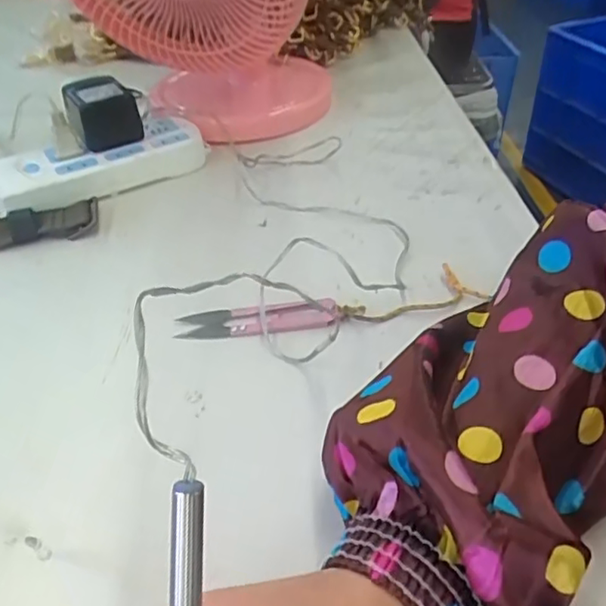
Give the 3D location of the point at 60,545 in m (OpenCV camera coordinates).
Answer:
(-0.113, 0.113, 0.277)

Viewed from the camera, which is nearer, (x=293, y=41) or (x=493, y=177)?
(x=493, y=177)

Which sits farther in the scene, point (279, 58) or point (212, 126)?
point (279, 58)

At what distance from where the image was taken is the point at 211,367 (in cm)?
35.6

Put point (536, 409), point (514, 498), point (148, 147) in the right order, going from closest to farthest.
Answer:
point (514, 498)
point (536, 409)
point (148, 147)

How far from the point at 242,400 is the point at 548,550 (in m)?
0.184

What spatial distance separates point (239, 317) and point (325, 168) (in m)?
0.211

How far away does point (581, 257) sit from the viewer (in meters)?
0.285

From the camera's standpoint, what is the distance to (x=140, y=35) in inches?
21.64

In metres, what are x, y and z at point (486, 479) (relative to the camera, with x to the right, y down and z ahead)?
(0.072, 0.069, 0.233)

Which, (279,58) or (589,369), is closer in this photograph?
(589,369)

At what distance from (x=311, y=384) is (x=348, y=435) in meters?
0.100

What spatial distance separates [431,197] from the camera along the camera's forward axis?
0.491m

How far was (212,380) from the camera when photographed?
349 mm

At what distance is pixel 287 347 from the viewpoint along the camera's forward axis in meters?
0.367

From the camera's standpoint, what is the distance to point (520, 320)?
11.13 inches

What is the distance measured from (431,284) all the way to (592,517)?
18.9cm

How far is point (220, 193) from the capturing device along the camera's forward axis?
497 millimetres

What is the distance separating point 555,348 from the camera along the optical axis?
0.268 meters

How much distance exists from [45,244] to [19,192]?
0.185ft

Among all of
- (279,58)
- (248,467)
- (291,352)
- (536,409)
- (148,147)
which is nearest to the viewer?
(536,409)

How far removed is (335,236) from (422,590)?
0.300 metres

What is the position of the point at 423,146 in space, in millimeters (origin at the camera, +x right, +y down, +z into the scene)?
(110, -143, 549)
